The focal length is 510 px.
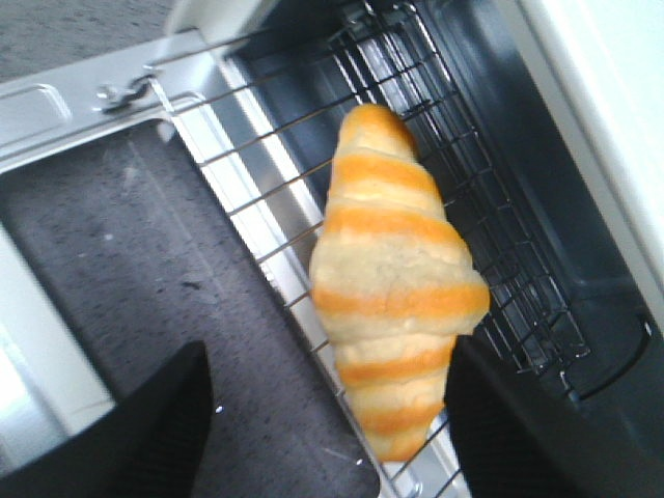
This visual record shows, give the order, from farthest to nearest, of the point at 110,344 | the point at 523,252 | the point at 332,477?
the point at 523,252, the point at 332,477, the point at 110,344

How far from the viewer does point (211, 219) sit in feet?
0.939

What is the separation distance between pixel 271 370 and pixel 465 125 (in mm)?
212

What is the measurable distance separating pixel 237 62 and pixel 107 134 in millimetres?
77

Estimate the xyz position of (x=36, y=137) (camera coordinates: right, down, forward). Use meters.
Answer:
(-0.127, -0.043, 0.223)

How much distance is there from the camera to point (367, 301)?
19.0cm

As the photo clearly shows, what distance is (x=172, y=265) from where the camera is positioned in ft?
0.882

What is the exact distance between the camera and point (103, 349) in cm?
24.0

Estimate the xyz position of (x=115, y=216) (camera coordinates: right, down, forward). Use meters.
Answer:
(-0.107, -0.010, 0.258)

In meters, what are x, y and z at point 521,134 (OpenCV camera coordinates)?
(0.131, -0.070, 0.350)

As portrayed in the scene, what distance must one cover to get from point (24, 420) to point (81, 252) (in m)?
0.081

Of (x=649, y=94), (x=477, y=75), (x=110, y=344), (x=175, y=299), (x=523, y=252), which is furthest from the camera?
(x=523, y=252)

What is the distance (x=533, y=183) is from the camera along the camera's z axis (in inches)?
14.19

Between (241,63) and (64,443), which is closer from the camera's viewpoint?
(64,443)

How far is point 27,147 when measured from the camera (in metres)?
0.223

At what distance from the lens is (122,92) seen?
9.20 inches

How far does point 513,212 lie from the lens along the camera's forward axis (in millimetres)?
369

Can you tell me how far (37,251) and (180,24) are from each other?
125 millimetres

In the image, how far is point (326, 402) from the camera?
303 millimetres

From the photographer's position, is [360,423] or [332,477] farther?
[332,477]

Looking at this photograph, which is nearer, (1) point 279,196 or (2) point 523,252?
(1) point 279,196

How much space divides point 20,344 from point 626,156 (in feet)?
0.737

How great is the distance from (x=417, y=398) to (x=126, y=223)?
0.165 meters
